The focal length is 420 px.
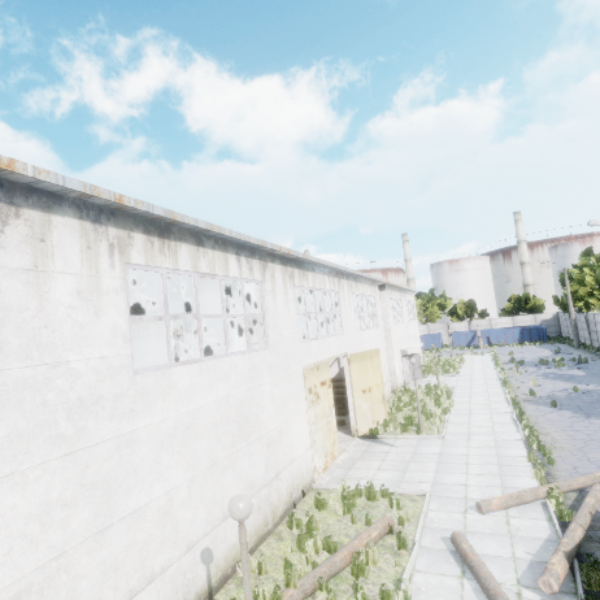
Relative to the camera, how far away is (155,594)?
7315 mm

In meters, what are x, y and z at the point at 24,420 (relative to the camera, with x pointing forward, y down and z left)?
(5.52, 1.65, 3.79)

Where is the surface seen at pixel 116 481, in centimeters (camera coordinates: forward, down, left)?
(682, 303, 308)

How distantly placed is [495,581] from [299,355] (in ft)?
27.0

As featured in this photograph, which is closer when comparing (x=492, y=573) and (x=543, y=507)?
(x=492, y=573)

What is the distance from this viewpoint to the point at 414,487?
13.6 meters

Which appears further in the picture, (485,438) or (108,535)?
(485,438)

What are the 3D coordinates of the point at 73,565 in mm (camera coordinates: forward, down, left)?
(5946, 3877, 3319)

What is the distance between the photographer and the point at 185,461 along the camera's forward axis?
846cm

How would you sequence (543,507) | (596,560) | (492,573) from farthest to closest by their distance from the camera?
1. (543,507)
2. (492,573)
3. (596,560)

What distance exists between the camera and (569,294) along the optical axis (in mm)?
48374

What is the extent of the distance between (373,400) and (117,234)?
16372 mm

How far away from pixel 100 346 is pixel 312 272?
11.0 meters

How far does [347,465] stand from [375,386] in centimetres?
577

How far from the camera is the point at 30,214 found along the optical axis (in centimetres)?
594

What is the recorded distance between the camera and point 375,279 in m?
26.7

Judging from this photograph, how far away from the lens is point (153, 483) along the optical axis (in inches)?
299

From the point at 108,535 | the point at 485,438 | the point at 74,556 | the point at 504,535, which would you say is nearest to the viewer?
the point at 74,556

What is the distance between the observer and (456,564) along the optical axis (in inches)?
368

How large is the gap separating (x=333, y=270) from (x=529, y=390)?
15.0 metres

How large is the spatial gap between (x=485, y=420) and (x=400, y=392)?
27.3ft

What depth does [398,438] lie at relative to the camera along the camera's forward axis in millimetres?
19200

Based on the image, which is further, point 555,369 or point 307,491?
point 555,369
